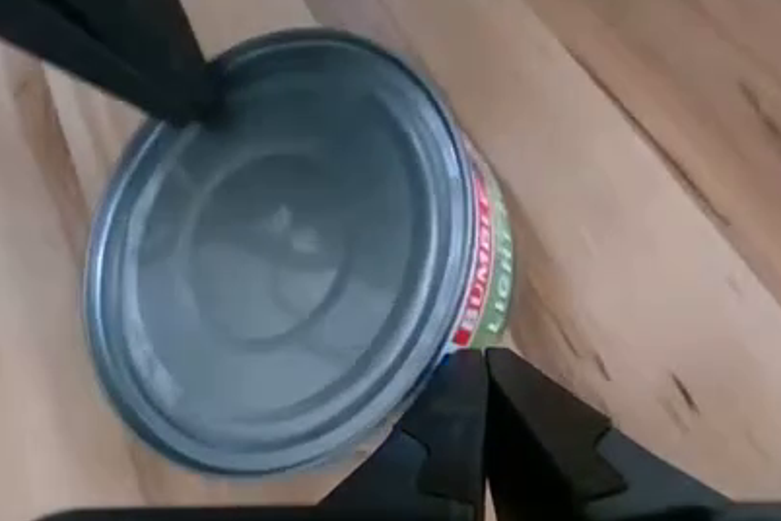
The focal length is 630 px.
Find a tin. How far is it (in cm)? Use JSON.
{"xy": [298, 263], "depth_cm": 11.9}
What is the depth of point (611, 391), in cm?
11.8
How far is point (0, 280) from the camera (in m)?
0.192
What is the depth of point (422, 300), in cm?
10.5
